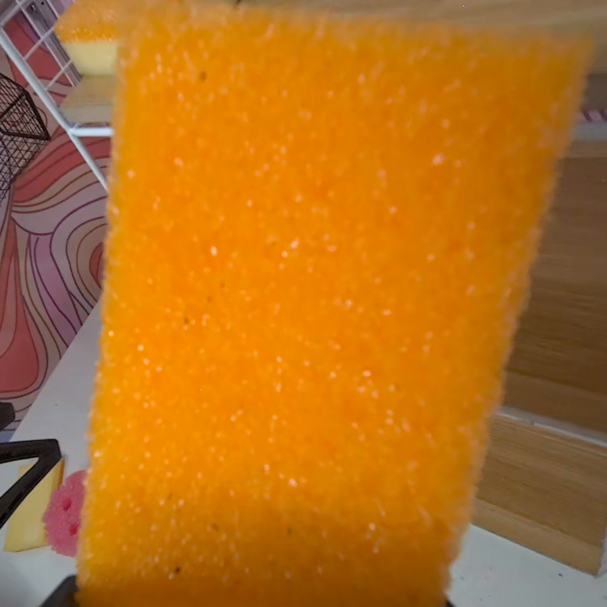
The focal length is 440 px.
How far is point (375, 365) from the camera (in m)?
0.069
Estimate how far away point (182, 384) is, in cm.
7.4
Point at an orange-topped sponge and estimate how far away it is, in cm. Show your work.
Pixel: (328, 206)
Edges: (103, 297), (499, 398)
Apparent span = sqrt((499 - 103)^2 + (398 - 297)^2) = 409 px
Physical span ≈ 6.6 cm
Depth = focal length * physical span / apparent span = 440 * 6.6 / 409 = 7.1 cm
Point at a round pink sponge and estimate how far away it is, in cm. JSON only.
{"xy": [64, 538], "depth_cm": 54.8}
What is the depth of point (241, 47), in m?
0.065
